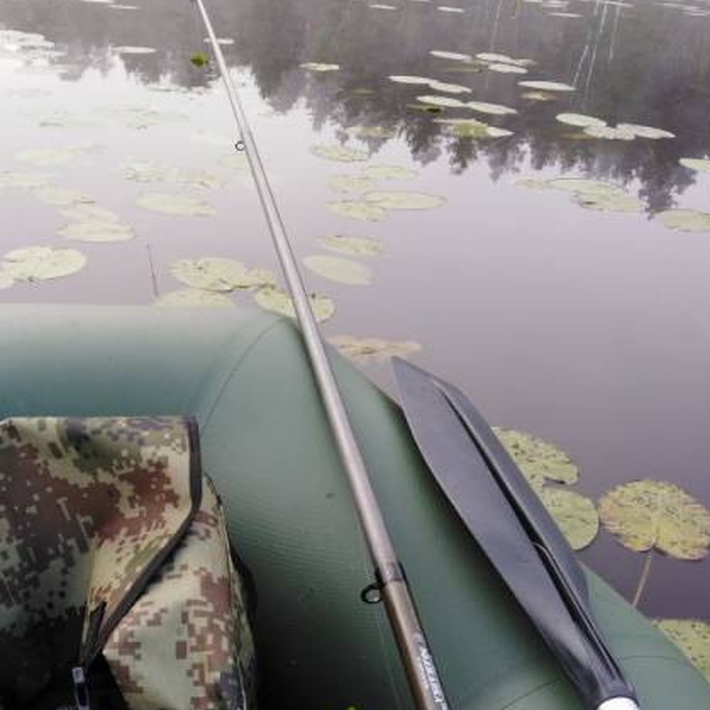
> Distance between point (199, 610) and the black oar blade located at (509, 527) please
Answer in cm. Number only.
36.2
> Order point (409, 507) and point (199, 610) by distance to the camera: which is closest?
point (199, 610)
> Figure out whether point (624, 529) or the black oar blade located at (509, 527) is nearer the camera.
black oar blade located at (509, 527)
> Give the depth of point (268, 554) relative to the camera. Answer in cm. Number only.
109.9
